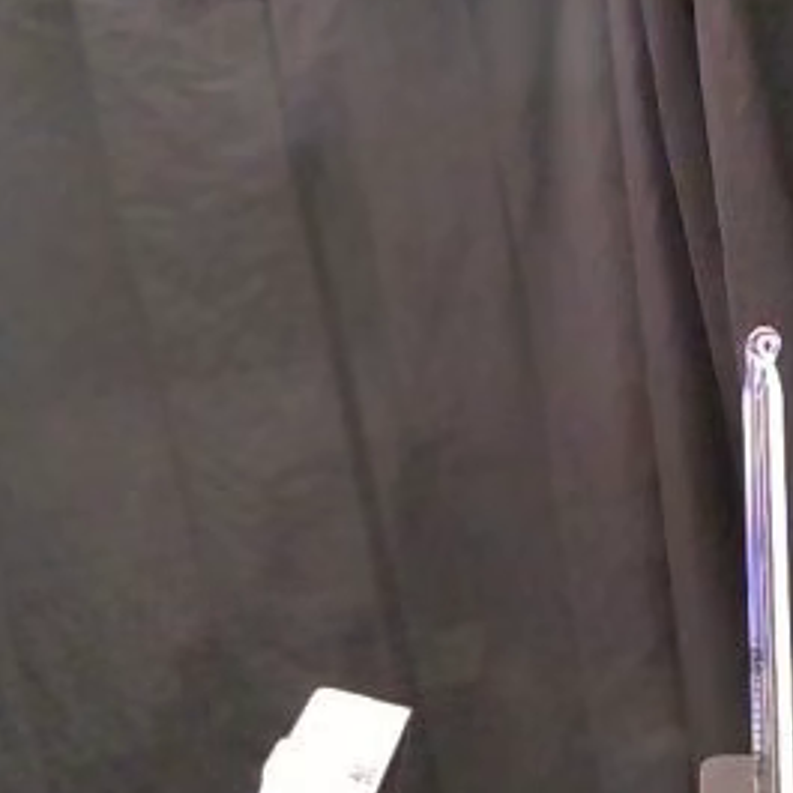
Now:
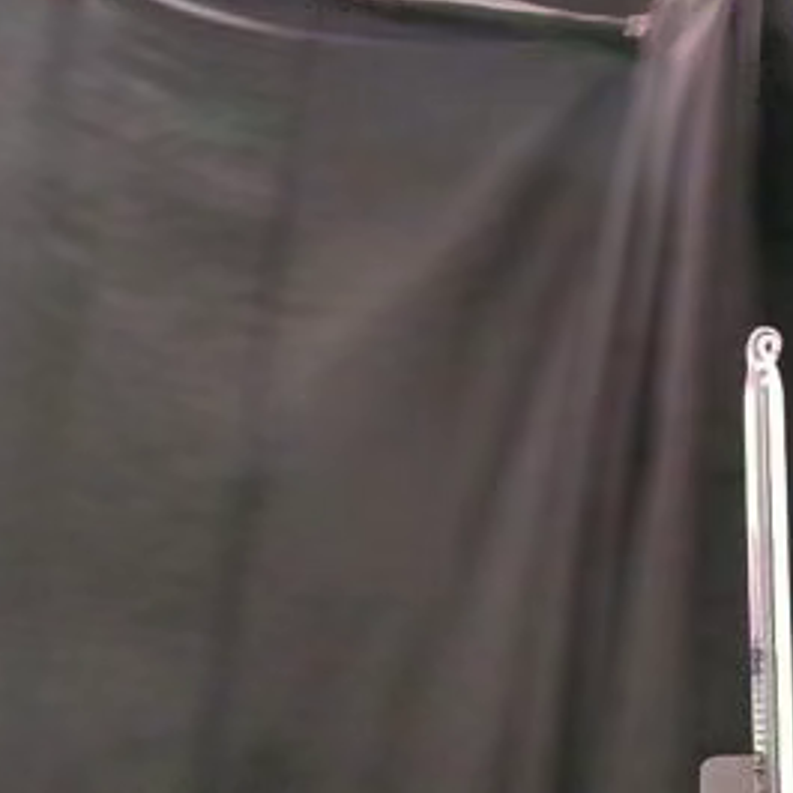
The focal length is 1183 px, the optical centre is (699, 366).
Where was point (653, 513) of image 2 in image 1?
[707, 39]
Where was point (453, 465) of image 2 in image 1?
[498, 75]
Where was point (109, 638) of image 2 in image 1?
[221, 337]
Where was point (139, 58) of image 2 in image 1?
out of view
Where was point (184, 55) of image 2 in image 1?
out of view
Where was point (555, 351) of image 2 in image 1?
out of view
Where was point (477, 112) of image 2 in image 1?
out of view
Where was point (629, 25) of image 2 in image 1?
out of view
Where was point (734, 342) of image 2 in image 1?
out of view
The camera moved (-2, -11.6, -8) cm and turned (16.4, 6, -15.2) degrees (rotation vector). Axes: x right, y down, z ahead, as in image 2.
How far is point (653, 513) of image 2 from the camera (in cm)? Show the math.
In image 1: (707, 39)
Lens distortion: small
Without the rotation = (707, 39) rotated by (-16.4, -6, 15.2) degrees = (624, 379)
Disparity in y = 379 - 513 = -134 px
Pixels from centre = 379 - 366 = 13 px
Depth = (focal length * move down - pixels from centre * move ahead) / disparity = (1183 * (-11.6) - 13 * (-8)) / (-134) = (-13722.8 - (-104)) / (-134) = -13618.8 / (-134) = 101.6 cm
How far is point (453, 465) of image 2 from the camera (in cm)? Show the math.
In image 1: (498, 75)
Lens distortion: small
Without the rotation = (498, 75) rotated by (-16.4, -6, 15.2) degrees = (416, 355)
Disparity in y = 355 - 465 = -110 px
Pixels from centre = 355 - 366 = -11 px
Depth = (focal length * move down - pixels from centre * move ahead) / disparity = (1183 * (-11.6) - (-11) * (-8)) / (-110) = (-13722.8 - 88) / (-110) = -13810.8 / (-110) = 125.6 cm
